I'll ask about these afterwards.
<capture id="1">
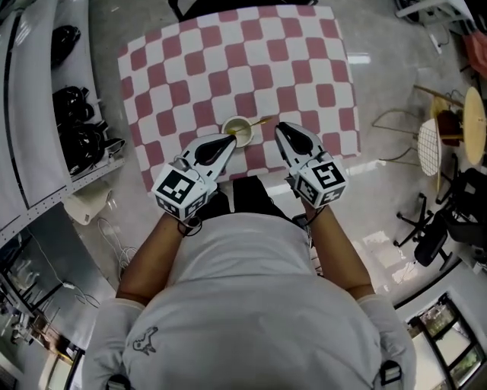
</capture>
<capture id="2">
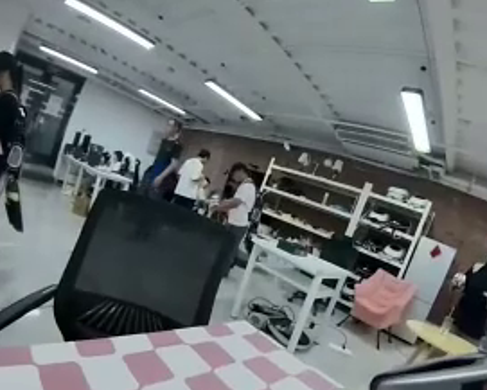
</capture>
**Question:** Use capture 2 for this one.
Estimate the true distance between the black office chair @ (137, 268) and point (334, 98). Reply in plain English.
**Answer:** That's roughly 3.79 m.

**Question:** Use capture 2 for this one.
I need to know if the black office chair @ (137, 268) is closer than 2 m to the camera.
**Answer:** Yep.

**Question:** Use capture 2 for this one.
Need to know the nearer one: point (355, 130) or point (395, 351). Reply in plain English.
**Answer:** Point (395, 351), I think.

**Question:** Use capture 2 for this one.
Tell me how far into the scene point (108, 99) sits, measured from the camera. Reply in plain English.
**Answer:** Close to 6.04 m.

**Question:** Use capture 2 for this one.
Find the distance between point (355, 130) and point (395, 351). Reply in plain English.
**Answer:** 3.37 m or so.

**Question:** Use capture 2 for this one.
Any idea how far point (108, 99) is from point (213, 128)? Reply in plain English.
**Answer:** Around 2.33 m, point to point.

